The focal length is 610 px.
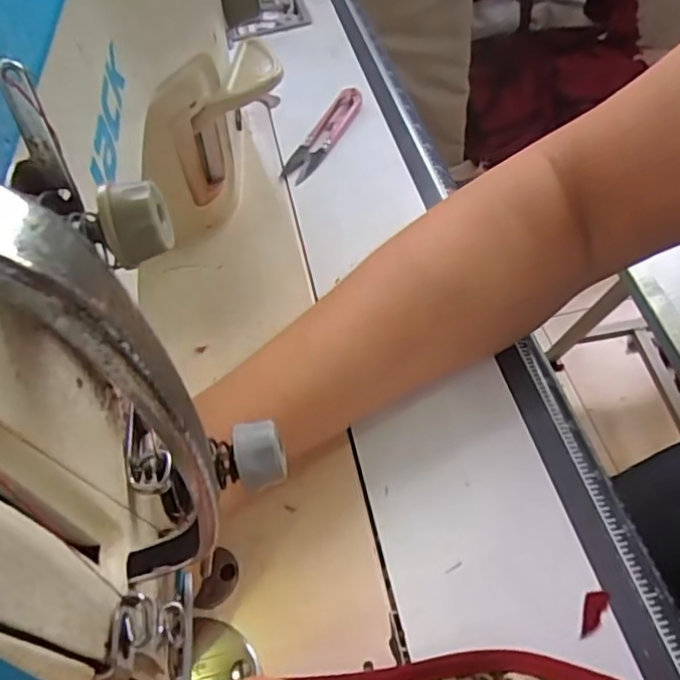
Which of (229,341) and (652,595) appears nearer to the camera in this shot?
(652,595)

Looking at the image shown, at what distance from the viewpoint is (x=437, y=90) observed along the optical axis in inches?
47.58

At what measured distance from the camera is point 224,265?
1.228 feet

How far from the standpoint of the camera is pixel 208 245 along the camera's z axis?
1.258 ft

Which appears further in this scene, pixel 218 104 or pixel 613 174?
pixel 218 104

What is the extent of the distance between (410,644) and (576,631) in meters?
0.064

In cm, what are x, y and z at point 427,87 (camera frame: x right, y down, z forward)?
(17.5, -51.0, 119.1)

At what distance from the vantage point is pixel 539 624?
0.240 meters

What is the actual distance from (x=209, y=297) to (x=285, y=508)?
0.140 m

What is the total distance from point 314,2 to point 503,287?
1.400 ft

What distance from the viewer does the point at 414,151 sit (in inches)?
16.65

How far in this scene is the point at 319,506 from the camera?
0.913ft

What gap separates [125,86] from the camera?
193mm

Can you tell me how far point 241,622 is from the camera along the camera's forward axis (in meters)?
0.254

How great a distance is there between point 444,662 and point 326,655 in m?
0.045

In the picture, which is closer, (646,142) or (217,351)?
(646,142)

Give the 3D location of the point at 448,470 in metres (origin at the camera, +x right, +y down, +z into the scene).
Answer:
(0.050, 0.060, 0.283)

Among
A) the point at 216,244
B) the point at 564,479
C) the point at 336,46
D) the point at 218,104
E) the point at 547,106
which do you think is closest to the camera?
the point at 564,479

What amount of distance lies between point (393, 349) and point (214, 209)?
178mm

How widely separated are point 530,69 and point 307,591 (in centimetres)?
136.8

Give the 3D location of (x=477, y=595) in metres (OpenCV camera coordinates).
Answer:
(0.056, 0.103, 0.250)

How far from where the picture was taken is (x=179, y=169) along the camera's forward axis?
0.341m

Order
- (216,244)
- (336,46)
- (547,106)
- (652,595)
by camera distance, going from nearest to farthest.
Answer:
(652,595) < (216,244) < (336,46) < (547,106)
